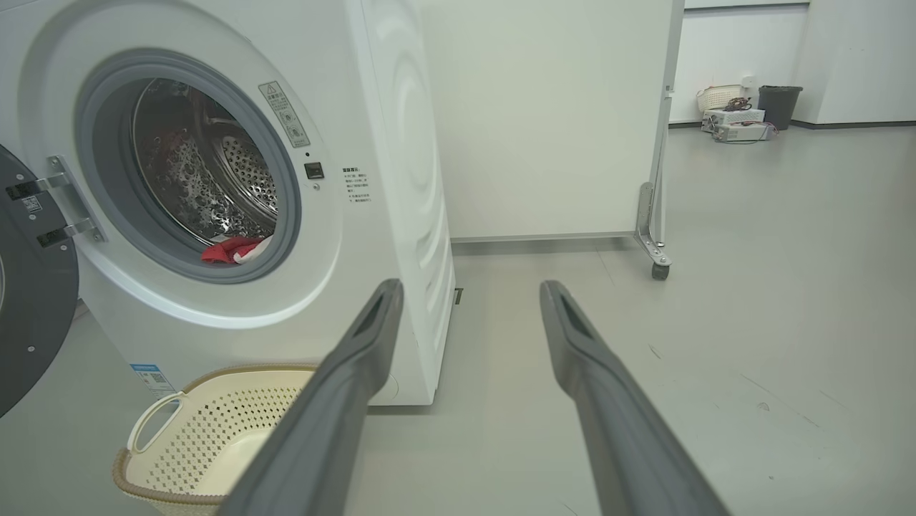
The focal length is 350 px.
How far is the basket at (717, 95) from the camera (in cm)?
286.4
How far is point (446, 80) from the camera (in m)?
0.97
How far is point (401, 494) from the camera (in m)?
0.56
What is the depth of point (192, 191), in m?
0.62
